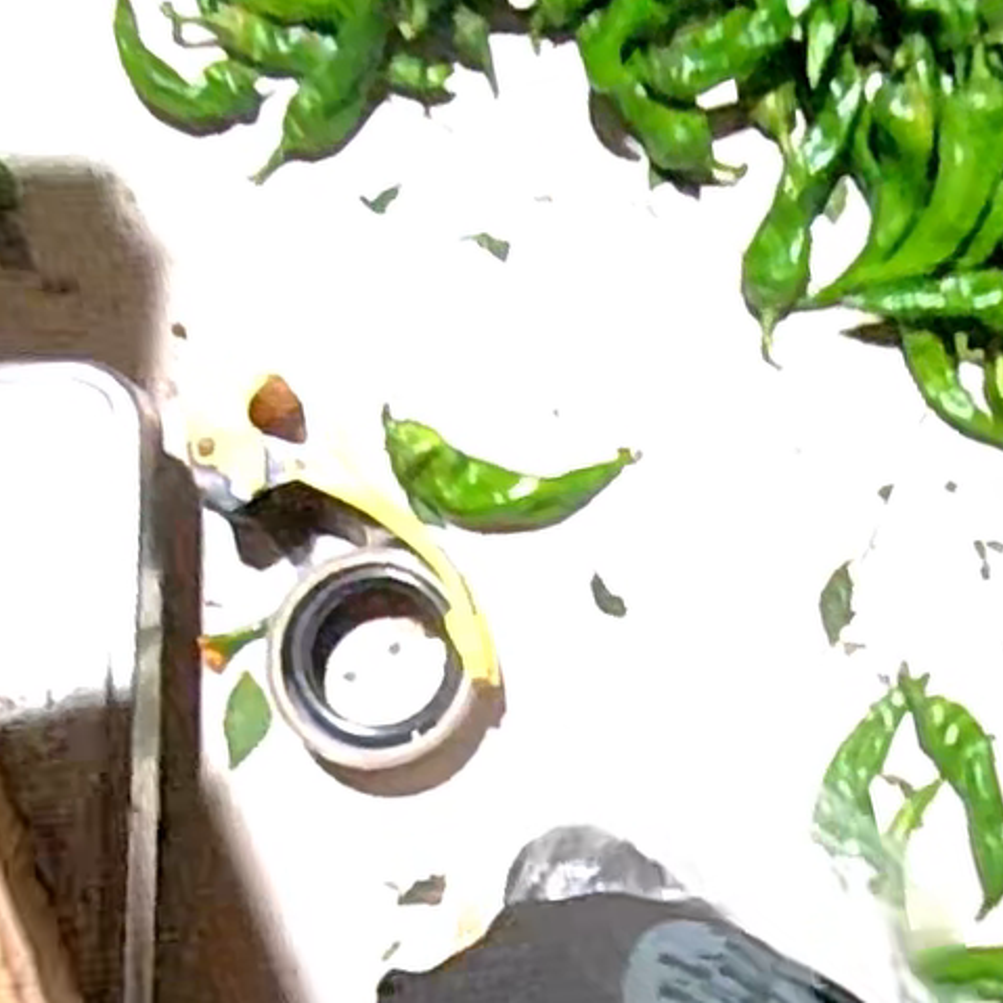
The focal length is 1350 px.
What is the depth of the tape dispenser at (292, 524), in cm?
56.1
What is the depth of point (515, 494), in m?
0.573
